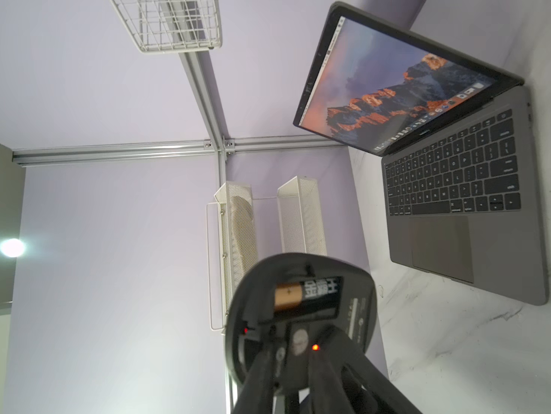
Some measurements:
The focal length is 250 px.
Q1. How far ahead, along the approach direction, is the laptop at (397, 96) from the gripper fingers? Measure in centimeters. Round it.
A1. 30

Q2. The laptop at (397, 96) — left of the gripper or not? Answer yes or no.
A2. no

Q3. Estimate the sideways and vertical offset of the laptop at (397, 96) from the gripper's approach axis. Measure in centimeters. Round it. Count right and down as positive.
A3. 14, -8

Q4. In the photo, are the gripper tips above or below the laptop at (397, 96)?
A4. below

